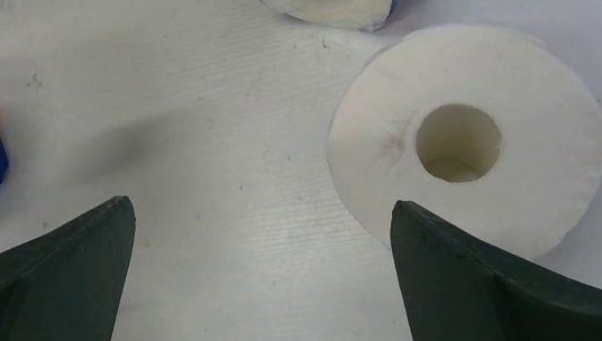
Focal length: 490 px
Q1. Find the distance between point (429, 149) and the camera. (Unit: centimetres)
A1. That's 24.7 centimetres.

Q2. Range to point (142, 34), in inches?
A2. Depth: 15.3 inches.

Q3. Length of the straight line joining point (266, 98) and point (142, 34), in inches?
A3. 5.0 inches

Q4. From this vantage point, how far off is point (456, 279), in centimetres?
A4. The camera is 10.2 centimetres from point (456, 279).

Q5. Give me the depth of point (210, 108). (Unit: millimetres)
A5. About 359 millimetres.

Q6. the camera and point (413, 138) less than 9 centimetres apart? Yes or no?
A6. no

